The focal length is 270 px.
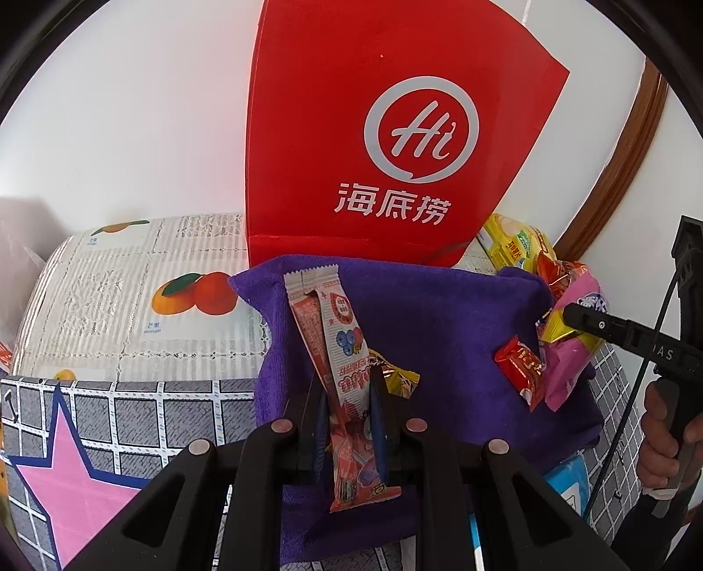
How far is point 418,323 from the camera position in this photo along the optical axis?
0.793 ft

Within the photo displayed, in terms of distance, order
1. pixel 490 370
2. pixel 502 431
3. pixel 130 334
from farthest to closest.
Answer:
1. pixel 490 370
2. pixel 502 431
3. pixel 130 334

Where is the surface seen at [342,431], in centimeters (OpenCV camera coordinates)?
(-0.2, 5.0, 9.9)

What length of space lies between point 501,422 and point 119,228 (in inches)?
18.07

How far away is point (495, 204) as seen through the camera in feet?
0.710

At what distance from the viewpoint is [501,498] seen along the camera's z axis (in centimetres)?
4.3

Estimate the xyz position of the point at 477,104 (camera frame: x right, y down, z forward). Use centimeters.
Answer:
(8.8, -13.5, 12.8)

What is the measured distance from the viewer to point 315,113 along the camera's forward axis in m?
0.128

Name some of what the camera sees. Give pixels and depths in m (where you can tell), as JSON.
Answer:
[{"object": "small red candy packet", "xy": [520, 364], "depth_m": 0.219}, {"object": "purple cloth", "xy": [439, 316], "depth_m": 0.251}, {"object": "long red-and-white snack stick packet", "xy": [327, 333], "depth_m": 0.098}, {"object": "red paper bag", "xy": [387, 131], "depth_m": 0.144}, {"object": "fruit-print cover", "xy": [154, 281], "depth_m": 0.208}, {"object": "pink star", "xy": [79, 474]}]

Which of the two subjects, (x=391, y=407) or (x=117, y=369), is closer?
(x=391, y=407)

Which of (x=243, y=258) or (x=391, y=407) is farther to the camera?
(x=243, y=258)

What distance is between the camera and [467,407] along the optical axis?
0.201m

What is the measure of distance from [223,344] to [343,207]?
0.456 ft

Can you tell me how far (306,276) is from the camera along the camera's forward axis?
103mm

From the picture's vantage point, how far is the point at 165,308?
0.196 meters

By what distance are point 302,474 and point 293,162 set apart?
6.60 inches

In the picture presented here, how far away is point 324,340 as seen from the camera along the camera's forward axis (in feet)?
0.323

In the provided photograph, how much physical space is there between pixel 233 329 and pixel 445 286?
199 millimetres
